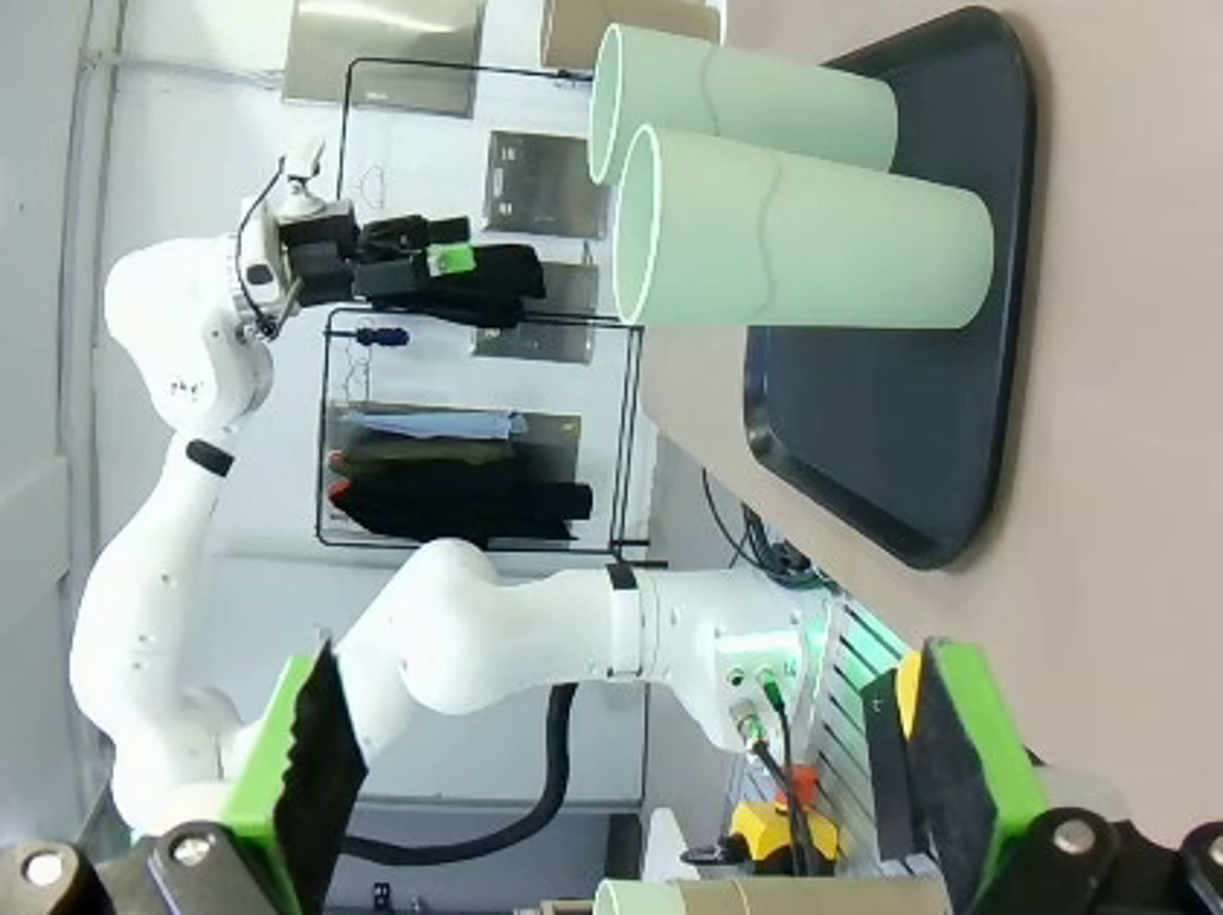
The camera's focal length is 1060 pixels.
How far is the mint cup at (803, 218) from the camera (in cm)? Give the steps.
Actual span ≈ 7.1 cm
Edges: (802, 323), (804, 158)
Span in pixels = √((804 - 802)² + (323 - 158)²) = 165 px
Distance from the camera = focal length · actual span / span in pixels = 1060 · 7.1 / 165 = 45.6 cm
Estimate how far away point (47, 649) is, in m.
3.675
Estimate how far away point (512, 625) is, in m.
0.921
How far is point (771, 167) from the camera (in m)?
0.427
